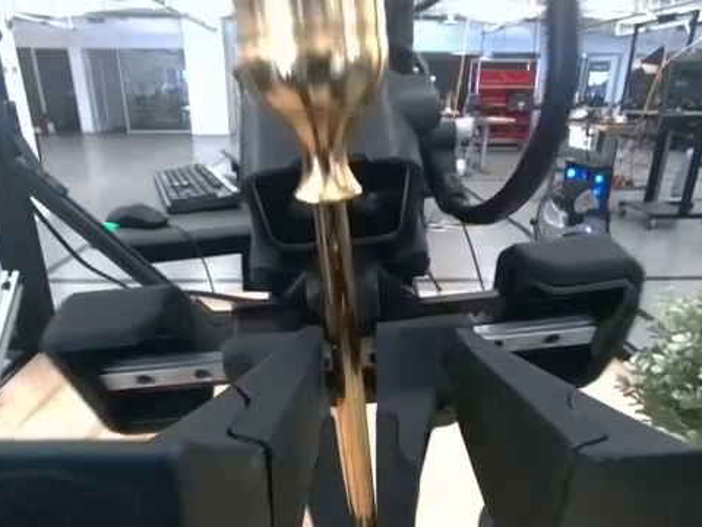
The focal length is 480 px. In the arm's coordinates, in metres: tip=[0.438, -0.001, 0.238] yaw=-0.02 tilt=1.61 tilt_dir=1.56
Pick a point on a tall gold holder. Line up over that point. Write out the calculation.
Tall gold holder: at (310, 41)
Going straight down, the gripper lands at: (384, 455)
Error right in the picture: about -0.016 m
Error up in the picture: about -0.006 m, ignoring height (the point only appears above the landing spot because of the viewpoint)
Picture right, in the arm's axes = (cos(yaw), sin(yaw)) = (cos(-0.02), sin(-0.02)) = (1.000, -0.020)
Picture up, in the arm's axes = (-sin(yaw), cos(yaw)) = (0.020, 1.000)
Move = error right * picture right + error up * picture up = -0.016 * (1.000, -0.020) + (-0.006) * (0.020, 1.000) = (-0.016, -0.006) m
Goal = tip + move = (0.438, -0.001) + (-0.016, -0.006) = (0.422, -0.007) m
Length of the move = sqrt((-0.016)^2 + (-0.006)^2) = 0.017 m
Lined up before the move (within 0.02 m)? 0.017 < 0.02, so yes
